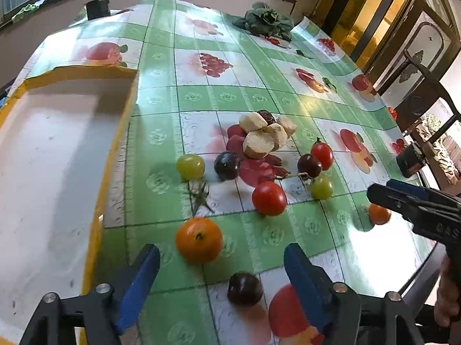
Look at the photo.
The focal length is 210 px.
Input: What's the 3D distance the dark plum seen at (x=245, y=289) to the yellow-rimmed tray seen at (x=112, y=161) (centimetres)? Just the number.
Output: 14.1
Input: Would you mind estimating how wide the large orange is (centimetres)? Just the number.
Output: 3.5
